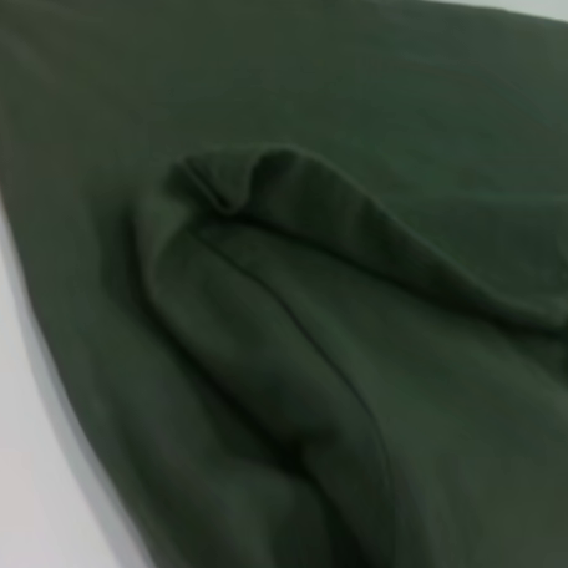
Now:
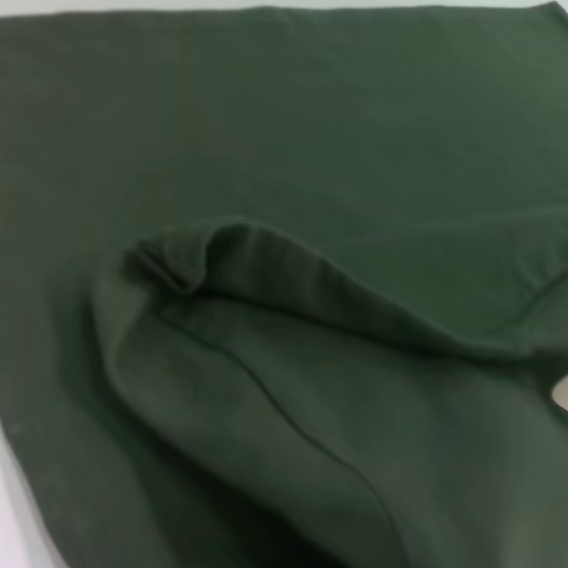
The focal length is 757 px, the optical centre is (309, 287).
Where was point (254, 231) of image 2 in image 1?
[302, 160]
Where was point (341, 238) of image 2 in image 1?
[383, 198]
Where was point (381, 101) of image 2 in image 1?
[435, 84]
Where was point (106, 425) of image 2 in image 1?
[135, 324]
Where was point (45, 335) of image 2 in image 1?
[85, 237]
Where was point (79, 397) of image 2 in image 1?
[111, 295]
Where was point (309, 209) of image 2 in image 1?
[354, 169]
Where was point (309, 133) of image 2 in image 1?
[361, 102]
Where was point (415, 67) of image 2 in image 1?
[471, 59]
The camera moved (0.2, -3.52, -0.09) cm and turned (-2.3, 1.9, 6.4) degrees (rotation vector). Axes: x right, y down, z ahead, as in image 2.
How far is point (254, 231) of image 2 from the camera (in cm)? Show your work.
In image 1: (302, 160)
Lens distortion: small
Corrected for the turn = (302, 160) rotated by (2.3, -1.9, -6.4) degrees = (261, 131)
Shift in y = 131 − 231 = -100 px
Pixels from centre = 131 − 287 = -156 px
Depth = (focal length × move down − pixels from centre × move ahead) ÷ shift = (757 × (-3.52) − (-156) × (-0.09)) ÷ (-100) = (-2664.64 − 14.04) ÷ (-100) = -2678.68 ÷ (-100) = 26.8 cm
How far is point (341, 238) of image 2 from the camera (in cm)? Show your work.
In image 1: (383, 198)
Lens distortion: small
Corrected for the turn = (383, 198) rotated by (2.3, -1.9, -6.4) degrees = (346, 161)
Shift in y = 161 − 238 = -77 px
Pixels from centre = 161 − 287 = -126 px
Depth = (focal length × move down − pixels from centre × move ahead) ÷ shift = (757 × (-3.52) − (-126) × (-0.09)) ÷ (-77) = (-2664.64 − 11.34) ÷ (-77) = -2675.98 ÷ (-77) = 34.8 cm
